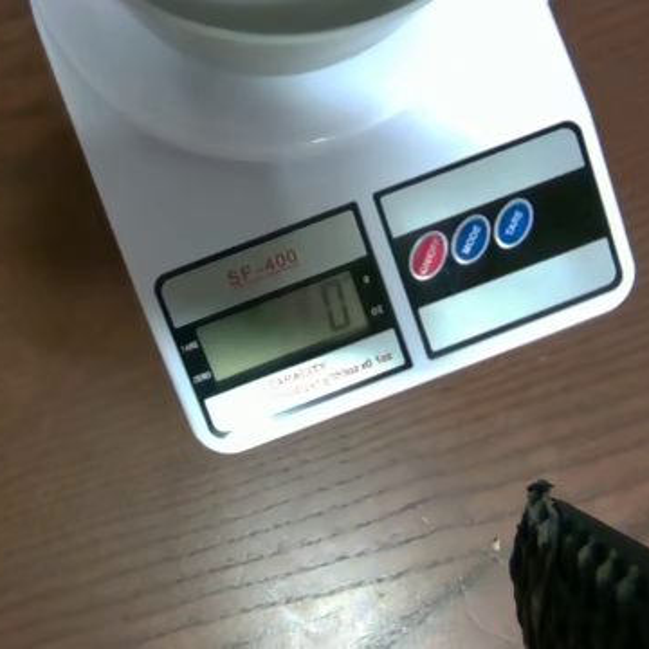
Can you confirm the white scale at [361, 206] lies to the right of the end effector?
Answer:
yep
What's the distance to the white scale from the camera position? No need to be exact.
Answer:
7 inches
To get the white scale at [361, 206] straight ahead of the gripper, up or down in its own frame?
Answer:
up
